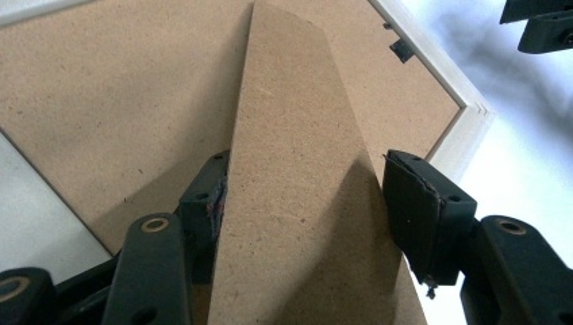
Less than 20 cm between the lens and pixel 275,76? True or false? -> true
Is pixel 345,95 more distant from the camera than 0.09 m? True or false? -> true
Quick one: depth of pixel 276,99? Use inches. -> Roughly 4.8 in from the viewpoint.
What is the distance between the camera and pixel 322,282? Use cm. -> 7.1 cm.
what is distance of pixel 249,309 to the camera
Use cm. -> Pixel 249,309 sits about 6.2 cm away.
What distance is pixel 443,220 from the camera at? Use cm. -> That's 6.9 cm.
